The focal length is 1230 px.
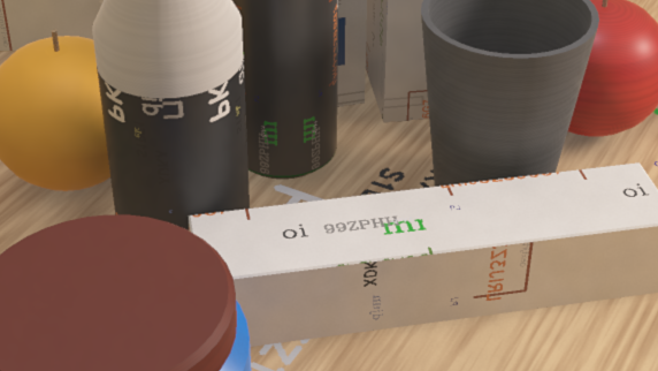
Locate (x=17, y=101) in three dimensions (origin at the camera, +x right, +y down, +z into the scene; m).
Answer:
(-0.138, -0.037, 0.542)

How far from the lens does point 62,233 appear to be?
377 millimetres

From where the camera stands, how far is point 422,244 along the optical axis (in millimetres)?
494

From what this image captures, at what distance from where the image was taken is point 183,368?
33.3 centimetres

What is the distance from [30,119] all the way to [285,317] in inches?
5.84

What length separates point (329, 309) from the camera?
49.7 cm

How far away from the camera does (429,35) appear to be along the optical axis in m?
0.52

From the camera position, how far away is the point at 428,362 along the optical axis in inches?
19.54

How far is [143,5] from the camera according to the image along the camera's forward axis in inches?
18.12

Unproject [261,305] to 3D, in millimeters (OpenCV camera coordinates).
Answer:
(-27, 48, 489)

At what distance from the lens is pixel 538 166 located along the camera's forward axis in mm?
543

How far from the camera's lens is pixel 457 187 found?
0.52 meters

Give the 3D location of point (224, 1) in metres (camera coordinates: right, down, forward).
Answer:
(-0.041, -0.072, 0.478)
